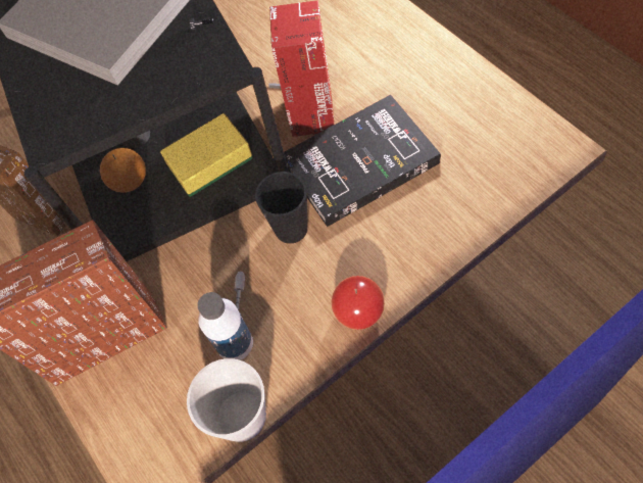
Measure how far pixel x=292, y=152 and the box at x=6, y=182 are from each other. 15.5 inches
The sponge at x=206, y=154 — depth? 40.2 inches
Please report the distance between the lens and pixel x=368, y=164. 40.2 inches
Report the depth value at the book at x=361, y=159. 40.4 inches
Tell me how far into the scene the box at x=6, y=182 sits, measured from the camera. 36.1 inches
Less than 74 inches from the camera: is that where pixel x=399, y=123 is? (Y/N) Y
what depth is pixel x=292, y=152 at 41.2 inches
